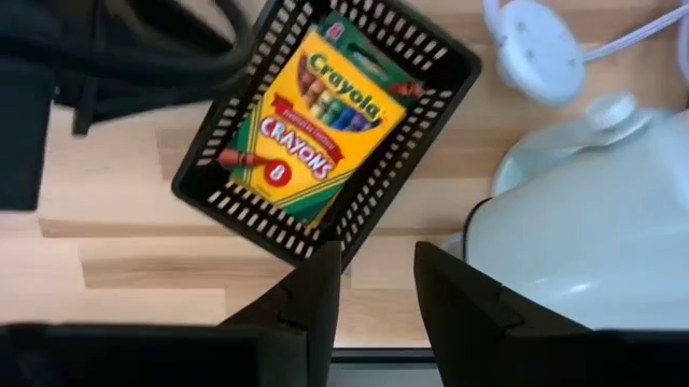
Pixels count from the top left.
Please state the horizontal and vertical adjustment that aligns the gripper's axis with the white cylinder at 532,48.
Go 0.096 metres to the right and 0.065 metres up.
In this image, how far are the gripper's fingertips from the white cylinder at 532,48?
0.165 metres in a straight line.
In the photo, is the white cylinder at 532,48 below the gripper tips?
No.
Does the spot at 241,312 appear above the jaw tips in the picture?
No.
